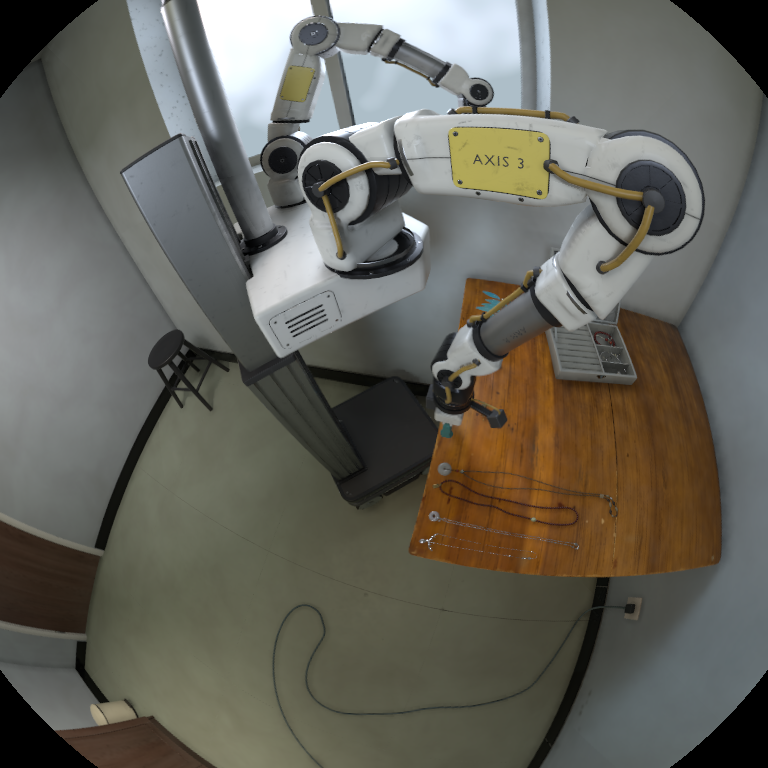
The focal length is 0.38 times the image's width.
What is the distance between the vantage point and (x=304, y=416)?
0.64 metres

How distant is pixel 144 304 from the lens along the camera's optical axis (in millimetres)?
1388

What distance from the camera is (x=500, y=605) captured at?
854mm

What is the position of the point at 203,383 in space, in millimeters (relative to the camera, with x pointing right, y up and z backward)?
(-1260, 3, -1745)

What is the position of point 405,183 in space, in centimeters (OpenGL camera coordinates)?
(2.3, 21.2, -25.4)

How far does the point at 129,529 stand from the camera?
46.18 inches

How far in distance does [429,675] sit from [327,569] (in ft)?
2.12

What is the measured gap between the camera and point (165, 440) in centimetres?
152.1

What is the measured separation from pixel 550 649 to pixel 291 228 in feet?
5.32

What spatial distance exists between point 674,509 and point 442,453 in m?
0.60

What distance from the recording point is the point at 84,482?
102.2cm

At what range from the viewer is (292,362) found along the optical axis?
1.657 feet

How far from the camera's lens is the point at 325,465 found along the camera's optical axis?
34.00 inches

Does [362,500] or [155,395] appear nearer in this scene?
[362,500]

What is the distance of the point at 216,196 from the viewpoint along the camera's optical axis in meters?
0.31

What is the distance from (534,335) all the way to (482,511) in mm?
361

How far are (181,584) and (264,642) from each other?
0.57m

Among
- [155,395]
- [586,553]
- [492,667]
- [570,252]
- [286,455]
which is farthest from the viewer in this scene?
[155,395]

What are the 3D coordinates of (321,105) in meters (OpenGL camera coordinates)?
(-0.214, 0.952, -0.642)

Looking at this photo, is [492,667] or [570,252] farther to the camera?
[492,667]

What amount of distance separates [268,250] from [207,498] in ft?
4.72

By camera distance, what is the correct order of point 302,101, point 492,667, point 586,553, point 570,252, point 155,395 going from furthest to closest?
point 155,395, point 492,667, point 586,553, point 302,101, point 570,252

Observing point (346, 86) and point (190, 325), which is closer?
point (346, 86)
